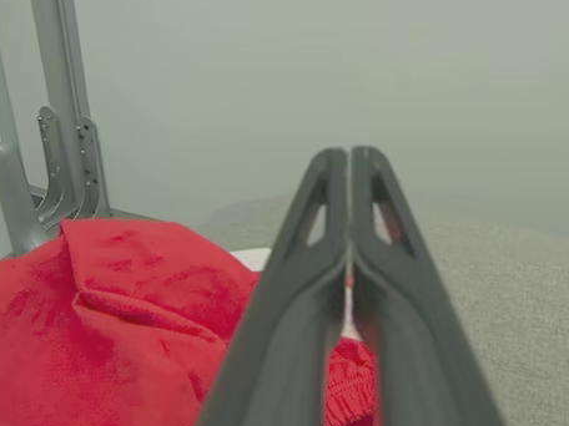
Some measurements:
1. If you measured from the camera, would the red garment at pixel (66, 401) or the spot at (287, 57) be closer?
The red garment at pixel (66, 401) is closer.
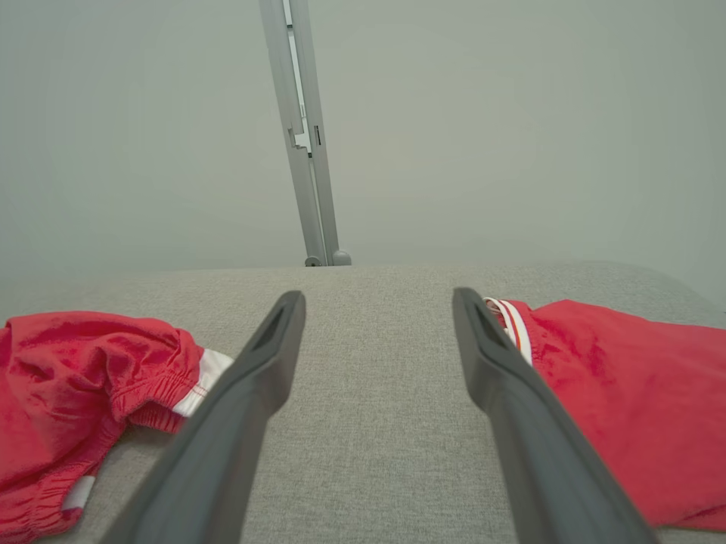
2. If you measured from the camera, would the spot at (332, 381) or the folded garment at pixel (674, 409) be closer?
The folded garment at pixel (674, 409) is closer.
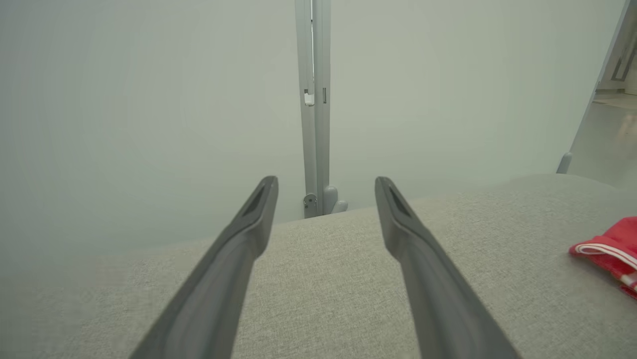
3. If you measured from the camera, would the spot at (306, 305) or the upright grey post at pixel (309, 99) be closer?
The spot at (306, 305) is closer.
